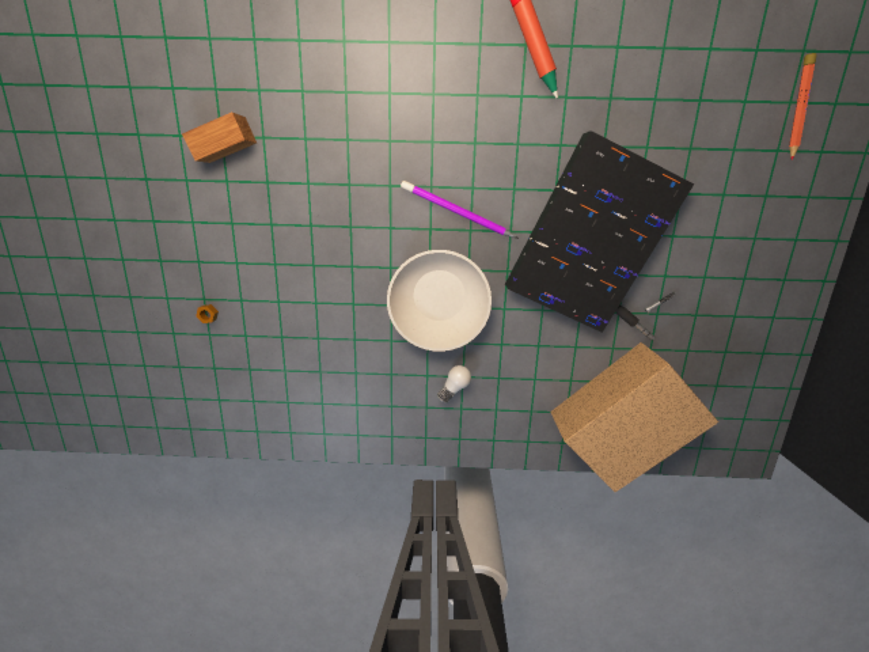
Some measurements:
* **the bulb depth (centimeters):** 47.9
* **closer to gripper tips (the marker at [537, 42], the book):** book
* **the bolt L/R of the jaws:** right
* **tool tip to the bowl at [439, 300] (centimeters):** 32.1
* **required lateral move for the plug:** right
* **tool-frame planar end effector move to the pen at [456, 209] (centimeters):** right 2.3 and up 10.0
* **the surface at [432, 262] relative offset (hand frame) (centimeters):** left 0.3, up 4.4 and forward 31.3
* **distance, fingertips to the box at [632, 417] (centimeters):** 35.1
